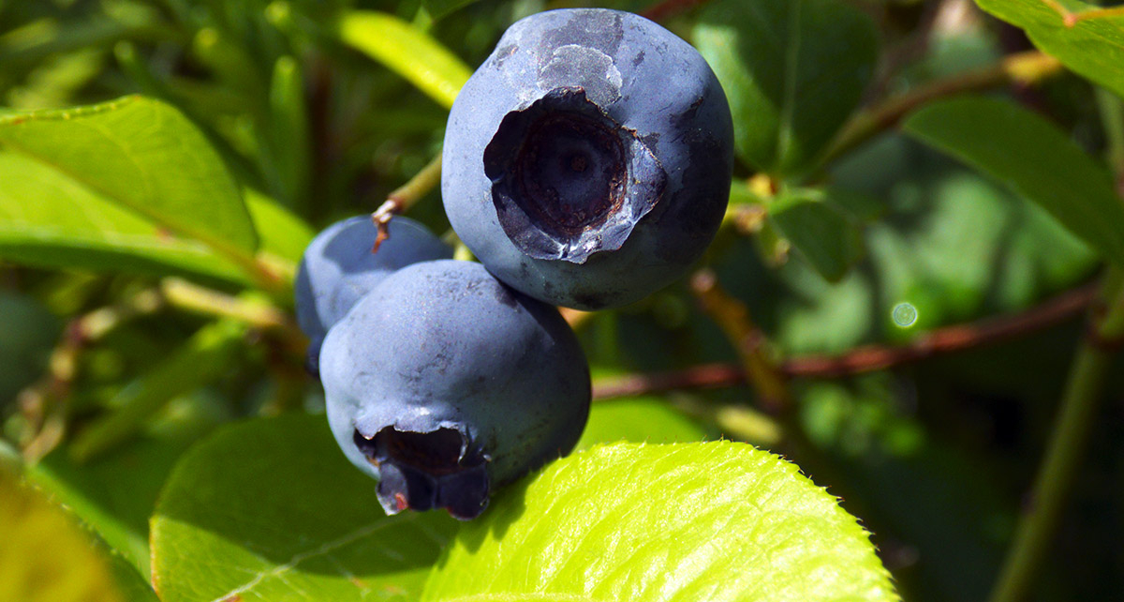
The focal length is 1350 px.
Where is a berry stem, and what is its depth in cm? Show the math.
Location: (743, 339)
Endpoints: (699, 270), (785, 407)
Size in pixels = sqrt((785 - 699)^2 + (407 - 270)^2) = 162 px
Physical size ≈ 1.2 cm
Distance from the camera = focal length * physical size / size in pixels = 1350 * 1.2 / 162 = 10.0 cm
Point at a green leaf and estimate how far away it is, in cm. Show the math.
Location: (128, 476)
Endpoints: (79, 517), (220, 401)
Size in pixels = sqrt((220 - 79)^2 + (517 - 401)^2) = 183 px
Physical size ≈ 1.3 cm
Distance from the camera = focal length * physical size / size in pixels = 1350 * 1.3 / 183 = 9.6 cm
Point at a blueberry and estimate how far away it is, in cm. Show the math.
Location: (588, 158)
Endpoints: (536, 297), (642, 18)
Size in pixels = sqrt((642 - 536)^2 + (297 - 18)^2) = 298 px
Physical size ≈ 1.5 cm
Distance from the camera = focal length * physical size / size in pixels = 1350 * 1.5 / 298 = 6.8 cm
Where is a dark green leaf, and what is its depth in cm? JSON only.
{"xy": [819, 232], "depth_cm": 7.9}
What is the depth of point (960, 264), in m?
0.126
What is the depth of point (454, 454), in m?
0.070
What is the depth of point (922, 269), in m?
0.128
